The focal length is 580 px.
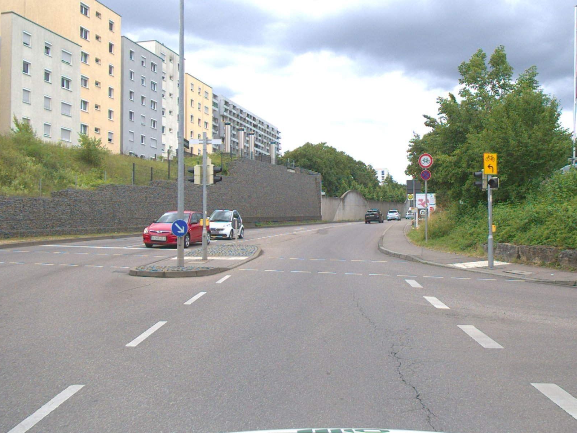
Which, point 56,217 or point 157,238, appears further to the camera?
point 56,217

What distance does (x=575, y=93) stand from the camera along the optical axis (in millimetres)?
26048

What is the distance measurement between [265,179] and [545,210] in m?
42.4

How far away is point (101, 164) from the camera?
129 ft

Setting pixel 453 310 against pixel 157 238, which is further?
pixel 157 238

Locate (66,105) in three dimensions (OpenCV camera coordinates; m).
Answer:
(-23.62, -11.31, 63.18)

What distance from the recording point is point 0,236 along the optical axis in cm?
2521

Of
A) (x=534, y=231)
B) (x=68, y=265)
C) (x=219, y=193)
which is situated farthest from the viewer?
(x=219, y=193)

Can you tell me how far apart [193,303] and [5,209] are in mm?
19846

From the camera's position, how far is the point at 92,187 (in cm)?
3424

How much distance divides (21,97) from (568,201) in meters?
52.4

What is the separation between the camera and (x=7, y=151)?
1308 inches

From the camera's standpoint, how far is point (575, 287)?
13.2 metres

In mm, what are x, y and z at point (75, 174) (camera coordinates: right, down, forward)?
(-12742, -2429, 35398)

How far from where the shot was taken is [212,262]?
16.6 metres

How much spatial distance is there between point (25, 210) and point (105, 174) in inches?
402

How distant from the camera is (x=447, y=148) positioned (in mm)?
30849

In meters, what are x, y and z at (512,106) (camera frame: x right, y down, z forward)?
(8.84, -4.12, 22.63)

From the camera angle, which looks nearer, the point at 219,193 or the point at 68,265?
the point at 68,265

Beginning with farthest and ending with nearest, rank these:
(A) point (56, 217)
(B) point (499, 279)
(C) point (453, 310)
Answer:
1. (A) point (56, 217)
2. (B) point (499, 279)
3. (C) point (453, 310)

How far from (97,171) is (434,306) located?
31.3m

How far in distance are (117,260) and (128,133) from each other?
2527 inches

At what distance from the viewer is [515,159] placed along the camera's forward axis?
2238 centimetres
